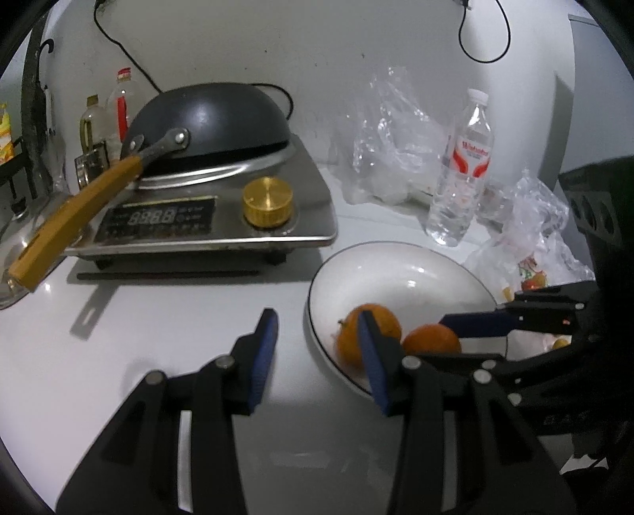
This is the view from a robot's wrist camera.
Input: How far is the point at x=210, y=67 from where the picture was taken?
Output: 40 cm
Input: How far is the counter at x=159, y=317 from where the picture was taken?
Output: 18 cm
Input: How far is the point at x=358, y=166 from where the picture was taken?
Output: 35 cm
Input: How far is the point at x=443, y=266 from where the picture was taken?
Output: 23 cm
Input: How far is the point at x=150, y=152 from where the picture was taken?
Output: 21 cm
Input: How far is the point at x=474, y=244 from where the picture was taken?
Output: 33 cm
